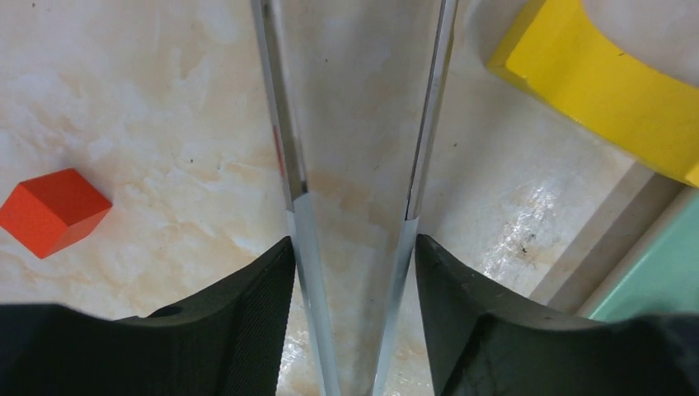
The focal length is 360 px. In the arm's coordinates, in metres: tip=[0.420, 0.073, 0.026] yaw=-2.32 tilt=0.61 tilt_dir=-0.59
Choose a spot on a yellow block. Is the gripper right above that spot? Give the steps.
Yellow block: at (556, 58)
Spot straight below the gripper: (356, 238)
Error right in the image ≈ 0.064 m
Error up in the image ≈ 0.071 m
Image right, in the arm's axes = (cos(yaw), sin(yaw)) = (cos(-2.32), sin(-2.32)) = (-0.681, -0.732)
Image up, in the arm's axes = (-sin(yaw), cos(yaw)) = (0.732, -0.681)
Move = error right × image right + error up × image up = 0.064 × (-0.681, -0.732) + 0.071 × (0.732, -0.681) = (0.008, -0.095) m
New position = tip + move = (0.420, 0.073) + (0.008, -0.095) = (0.428, -0.022) m
Distance to move = √(0.008² + (-0.095)²) = 0.095 m
Lined up (within 0.02 m)? 0.095 ≥ 0.02, so no
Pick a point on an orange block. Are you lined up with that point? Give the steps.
Orange block: at (54, 209)
Spot straight below the gripper: (356, 238)
Error right in the image ≈ -0.121 m
Error up in the image ≈ 0.014 m
Image right, in the arm's axes = (cos(yaw), sin(yaw)) = (cos(-2.32), sin(-2.32)) = (-0.681, -0.732)
Image up, in the arm's axes = (-sin(yaw), cos(yaw)) = (0.732, -0.681)
Move = error right × image right + error up × image up = -0.121 × (-0.681, -0.732) + 0.014 × (0.732, -0.681) = (0.093, 0.079) m
New position = tip + move = (0.420, 0.073) + (0.093, 0.079) = (0.513, 0.152) m
Distance to move = √(0.093² + 0.079²) = 0.122 m
Lined up (within 0.02 m)? 0.122 ≥ 0.02, so no
